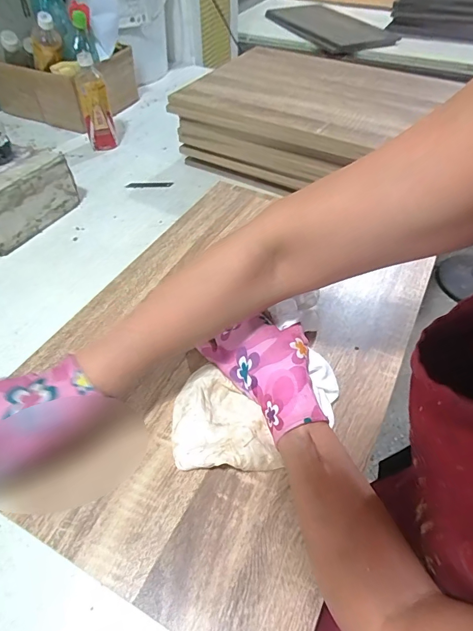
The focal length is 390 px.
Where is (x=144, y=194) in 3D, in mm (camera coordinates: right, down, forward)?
(-201, -254, 865)

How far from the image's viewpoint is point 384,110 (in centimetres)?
77.7

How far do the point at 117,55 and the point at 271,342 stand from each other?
1.057 meters

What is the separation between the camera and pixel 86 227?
0.767 m

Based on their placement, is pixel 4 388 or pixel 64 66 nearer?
pixel 4 388

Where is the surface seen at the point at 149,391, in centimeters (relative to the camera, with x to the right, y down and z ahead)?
(-9.4, 8.3, 40.3)

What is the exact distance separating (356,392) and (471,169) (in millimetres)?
248

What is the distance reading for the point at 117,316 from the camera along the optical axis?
0.477 meters

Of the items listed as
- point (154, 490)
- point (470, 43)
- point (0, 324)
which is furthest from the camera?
point (470, 43)

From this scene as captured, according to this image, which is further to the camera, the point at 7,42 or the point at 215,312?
the point at 7,42

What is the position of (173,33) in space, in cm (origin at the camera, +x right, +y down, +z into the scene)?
(-20.3, -86.8, 132.5)

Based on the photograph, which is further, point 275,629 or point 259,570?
point 259,570

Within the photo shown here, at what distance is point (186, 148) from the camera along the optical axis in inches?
35.86

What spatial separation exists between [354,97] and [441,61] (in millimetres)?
1252

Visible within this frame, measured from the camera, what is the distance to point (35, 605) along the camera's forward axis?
0.338 meters

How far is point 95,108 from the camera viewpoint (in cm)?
93.3

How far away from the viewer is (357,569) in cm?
24.4

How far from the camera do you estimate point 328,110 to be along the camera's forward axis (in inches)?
31.20

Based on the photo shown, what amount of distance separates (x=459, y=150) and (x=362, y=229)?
0.066 m

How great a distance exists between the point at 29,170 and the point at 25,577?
65.9cm

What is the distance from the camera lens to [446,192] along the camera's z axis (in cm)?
23.6

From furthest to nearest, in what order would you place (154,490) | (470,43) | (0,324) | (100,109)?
(470,43) → (100,109) → (0,324) → (154,490)

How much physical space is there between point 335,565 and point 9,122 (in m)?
1.322
